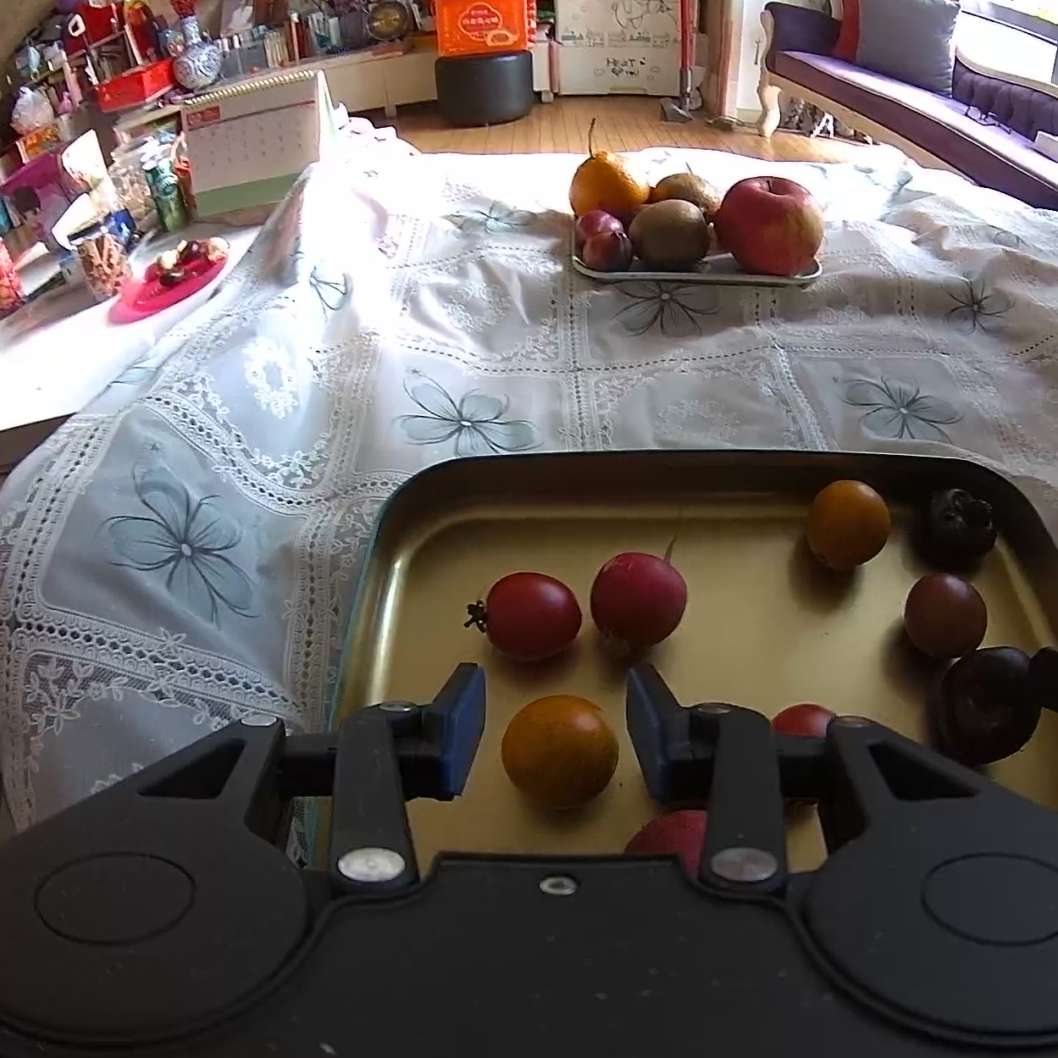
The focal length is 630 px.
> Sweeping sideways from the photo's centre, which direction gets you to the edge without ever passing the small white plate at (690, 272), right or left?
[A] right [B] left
B
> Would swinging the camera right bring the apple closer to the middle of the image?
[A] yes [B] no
A
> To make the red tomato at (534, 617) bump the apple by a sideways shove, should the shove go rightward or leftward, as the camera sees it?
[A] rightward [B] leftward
A
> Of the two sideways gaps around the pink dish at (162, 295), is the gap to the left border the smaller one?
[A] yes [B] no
A
